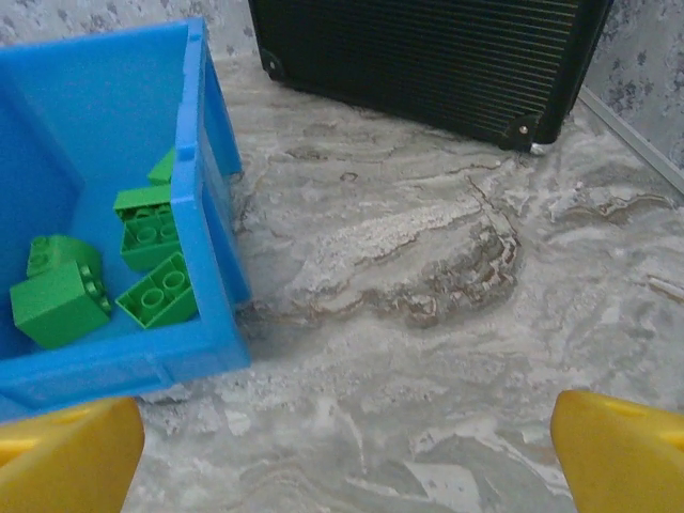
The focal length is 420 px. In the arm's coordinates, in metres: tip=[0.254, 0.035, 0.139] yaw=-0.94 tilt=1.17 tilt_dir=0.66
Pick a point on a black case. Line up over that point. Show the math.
Black case: at (428, 53)
Spot straight below the gripper: below the picture
Gap right in the picture ≈ 0.065 m
Gap up in the picture ≈ 0.299 m
Picture right, in the arm's axes = (cos(yaw), sin(yaw)) = (cos(-0.94), sin(-0.94)) = (0.590, -0.808)
Picture up, in the arm's axes = (-sin(yaw), cos(yaw)) = (0.808, 0.590)
Move = gap right × picture right + gap up × picture up = 0.065 × (0.590, -0.808) + 0.299 × (0.808, 0.590) = (0.280, 0.124) m
New position = tip + move = (0.254, 0.035) + (0.280, 0.124) = (0.534, 0.159) m
Distance to move = √(0.280² + 0.124²) = 0.306 m
Lined up before moving (within 0.02 m)? 0.306 ≥ 0.02, so no
